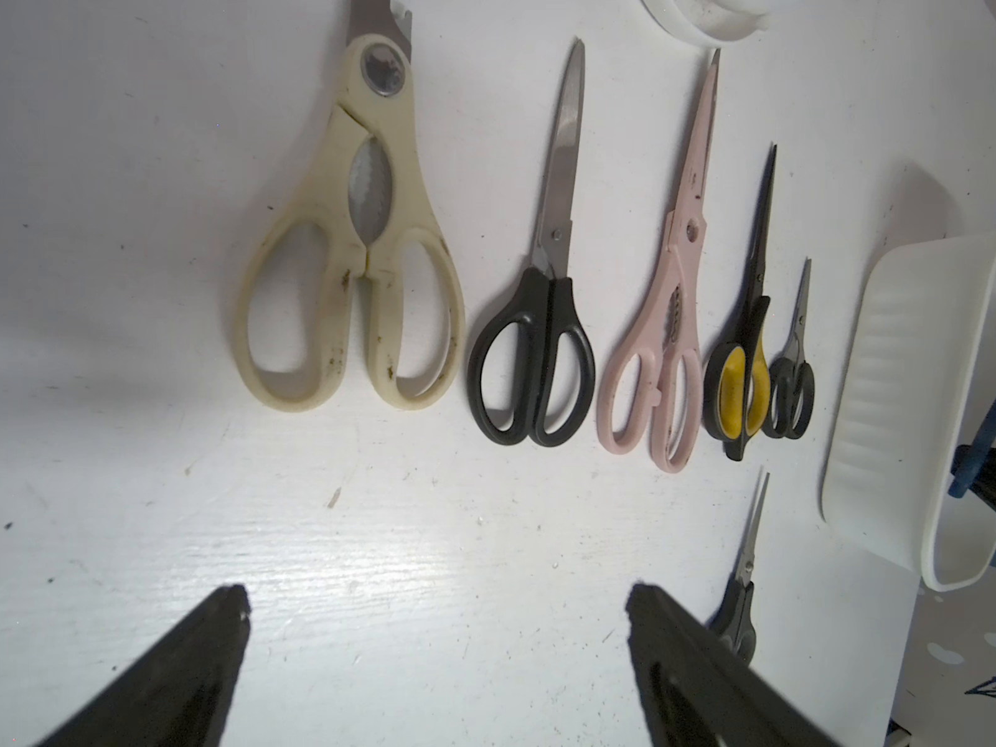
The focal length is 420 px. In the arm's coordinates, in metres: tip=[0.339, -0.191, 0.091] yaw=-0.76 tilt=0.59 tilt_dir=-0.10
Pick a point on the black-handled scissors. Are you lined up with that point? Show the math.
Black-handled scissors: pixel (792, 377)
Going straight down, the gripper lands at: (347, 481)
Error right in the image ~ 0.308 m
Error up in the image ~ 0.017 m
Image right, in the arm's axes = (cos(yaw), sin(yaw)) = (cos(-0.76), sin(-0.76)) = (0.725, -0.689)
Image up, in the arm's axes = (-sin(yaw), cos(yaw)) = (0.689, 0.725)
Move = error right * image right + error up * image up = 0.308 * (0.725, -0.689) + 0.017 * (0.689, 0.725) = (0.235, -0.200) m
Target = tip + move = (0.339, -0.191) + (0.235, -0.200) = (0.574, -0.391) m
Distance to move = sqrt(0.235**2 + (-0.200)**2) = 0.309 m
Lined up (within 0.02 m)? 0.309 >= 0.02, so no
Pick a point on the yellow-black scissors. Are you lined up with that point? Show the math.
Yellow-black scissors: pixel (734, 377)
Going straight down, the gripper lands at: (347, 481)
Error right in the image ~ 0.232 m
Error up in the image ~ 0.023 m
Image right, in the arm's axes = (cos(yaw), sin(yaw)) = (cos(-0.76), sin(-0.76)) = (0.725, -0.689)
Image up, in the arm's axes = (-sin(yaw), cos(yaw)) = (0.689, 0.725)
Move = error right * image right + error up * image up = 0.232 * (0.725, -0.689) + 0.023 * (0.689, 0.725) = (0.184, -0.143) m
Target = tip + move = (0.339, -0.191) + (0.184, -0.143) = (0.523, -0.334) m
Distance to move = sqrt(0.184**2 + (-0.143)**2) = 0.233 m
Lined up (within 0.02 m)? 0.233 >= 0.02, so no
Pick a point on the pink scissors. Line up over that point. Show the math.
Pink scissors: pixel (660, 340)
Going straight down, the gripper lands at: (347, 481)
Error right in the image ~ 0.167 m
Error up in the image ~ 0.047 m
Image right, in the arm's axes = (cos(yaw), sin(yaw)) = (cos(-0.76), sin(-0.76)) = (0.725, -0.689)
Image up, in the arm's axes = (-sin(yaw), cos(yaw)) = (0.689, 0.725)
Move = error right * image right + error up * image up = 0.167 * (0.725, -0.689) + 0.047 * (0.689, 0.725) = (0.153, -0.081) m
Target = tip + move = (0.339, -0.191) + (0.153, -0.081) = (0.492, -0.272) m
Distance to move = sqrt(0.153**2 + (-0.081)**2) = 0.173 m
Lined up before moving (within 0.02 m)? 0.173 >= 0.02, so no
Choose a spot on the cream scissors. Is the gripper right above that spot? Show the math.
Cream scissors: pixel (373, 99)
Going straight down, the gripper lands at: (347, 481)
Error right in the image ~ 0.010 m
Error up in the image ~ 0.128 m
Image right, in the arm's axes = (cos(yaw), sin(yaw)) = (cos(-0.76), sin(-0.76)) = (0.725, -0.689)
Image up, in the arm's axes = (-sin(yaw), cos(yaw)) = (0.689, 0.725)
Move = error right * image right + error up * image up = 0.010 * (0.725, -0.689) + 0.128 * (0.689, 0.725) = (0.095, 0.086) m
Target = tip + move = (0.339, -0.191) + (0.095, 0.086) = (0.434, -0.105) m
Distance to move = sqrt(0.095**2 + 0.086**2) = 0.128 m
Lined up (within 0.02 m)? 0.128 >= 0.02, so no
